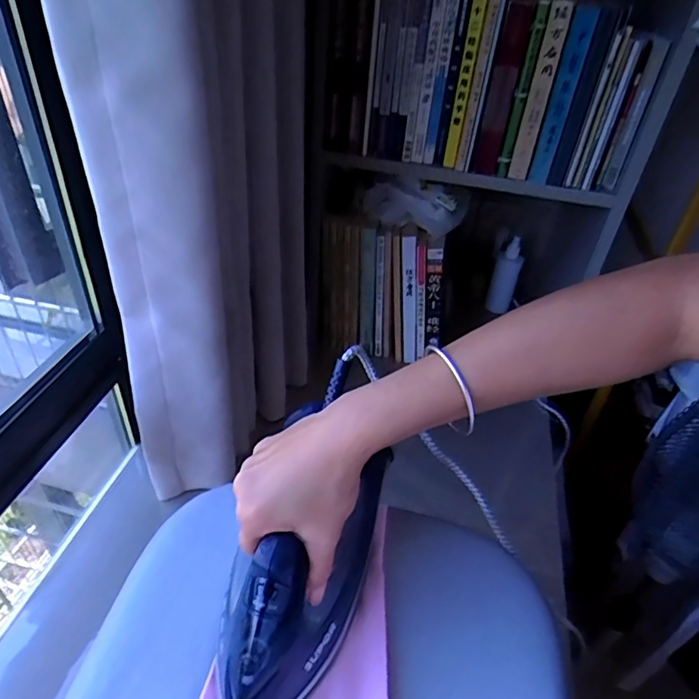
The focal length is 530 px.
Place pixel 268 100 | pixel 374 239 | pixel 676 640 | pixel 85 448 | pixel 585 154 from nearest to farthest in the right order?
pixel 268 100, pixel 585 154, pixel 374 239, pixel 676 640, pixel 85 448

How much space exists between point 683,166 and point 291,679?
0.913 m

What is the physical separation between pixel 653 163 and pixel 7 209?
91.3 centimetres

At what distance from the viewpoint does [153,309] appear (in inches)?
20.89

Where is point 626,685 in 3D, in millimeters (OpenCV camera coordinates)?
(518, 628, 982)

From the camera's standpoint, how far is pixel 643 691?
38.26 inches

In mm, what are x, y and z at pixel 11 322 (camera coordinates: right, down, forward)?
(-1079, -86, 1679)

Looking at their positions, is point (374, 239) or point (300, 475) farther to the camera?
point (374, 239)

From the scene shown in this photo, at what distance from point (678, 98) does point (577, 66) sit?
0.420 feet

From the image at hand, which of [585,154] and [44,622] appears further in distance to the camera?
[585,154]

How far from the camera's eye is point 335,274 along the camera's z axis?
864 millimetres

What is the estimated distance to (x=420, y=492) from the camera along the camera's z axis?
0.717m

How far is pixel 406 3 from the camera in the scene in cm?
61.8

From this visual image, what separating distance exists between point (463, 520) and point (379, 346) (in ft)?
1.135

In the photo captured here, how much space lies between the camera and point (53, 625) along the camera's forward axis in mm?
588

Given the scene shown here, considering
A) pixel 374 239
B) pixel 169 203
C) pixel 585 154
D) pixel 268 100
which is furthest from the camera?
pixel 374 239

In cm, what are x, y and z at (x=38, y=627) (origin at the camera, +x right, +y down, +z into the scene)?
(-34.2, 30.6, 57.9)

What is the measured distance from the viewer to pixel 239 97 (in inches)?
20.13

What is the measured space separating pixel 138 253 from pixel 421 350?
538 mm

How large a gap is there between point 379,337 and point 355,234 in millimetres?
202

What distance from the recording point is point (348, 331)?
36.64 inches

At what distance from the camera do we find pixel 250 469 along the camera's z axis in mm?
355

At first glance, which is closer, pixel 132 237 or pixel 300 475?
pixel 300 475
